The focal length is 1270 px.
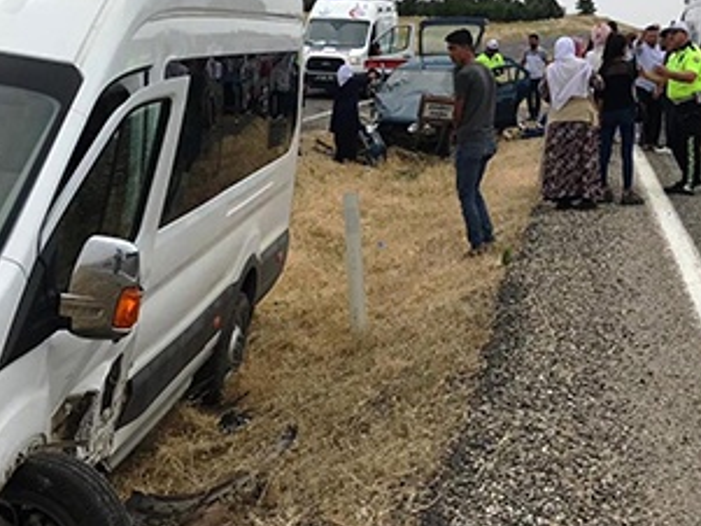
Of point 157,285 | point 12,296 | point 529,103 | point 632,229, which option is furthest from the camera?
point 529,103

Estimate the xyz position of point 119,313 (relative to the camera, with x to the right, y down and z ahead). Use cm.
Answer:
(-75, 16, 411)

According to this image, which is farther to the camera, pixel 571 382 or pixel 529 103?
pixel 529 103

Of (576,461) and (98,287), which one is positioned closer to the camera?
(98,287)

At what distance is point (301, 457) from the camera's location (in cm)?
608

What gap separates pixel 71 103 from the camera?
4.28 m

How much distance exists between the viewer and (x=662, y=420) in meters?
5.57

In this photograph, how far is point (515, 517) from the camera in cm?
451

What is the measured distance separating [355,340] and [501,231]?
137 inches

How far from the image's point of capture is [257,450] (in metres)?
6.51

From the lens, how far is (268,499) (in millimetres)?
5375

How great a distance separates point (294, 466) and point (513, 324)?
2.04m

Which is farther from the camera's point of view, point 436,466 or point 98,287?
point 436,466

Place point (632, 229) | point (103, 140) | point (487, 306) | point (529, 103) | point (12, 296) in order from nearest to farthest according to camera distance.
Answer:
1. point (12, 296)
2. point (103, 140)
3. point (487, 306)
4. point (632, 229)
5. point (529, 103)

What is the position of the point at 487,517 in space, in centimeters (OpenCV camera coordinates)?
(49, 91, 452)

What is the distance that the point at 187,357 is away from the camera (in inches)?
240

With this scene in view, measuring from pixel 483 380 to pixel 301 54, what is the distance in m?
3.44

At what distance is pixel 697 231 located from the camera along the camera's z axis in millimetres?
10629

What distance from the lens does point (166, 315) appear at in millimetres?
5515

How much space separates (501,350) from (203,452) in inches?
66.1

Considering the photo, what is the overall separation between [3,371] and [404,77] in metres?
18.3

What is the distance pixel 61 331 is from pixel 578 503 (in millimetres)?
1963

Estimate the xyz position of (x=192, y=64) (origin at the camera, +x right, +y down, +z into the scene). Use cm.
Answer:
(-70, -88, 563)
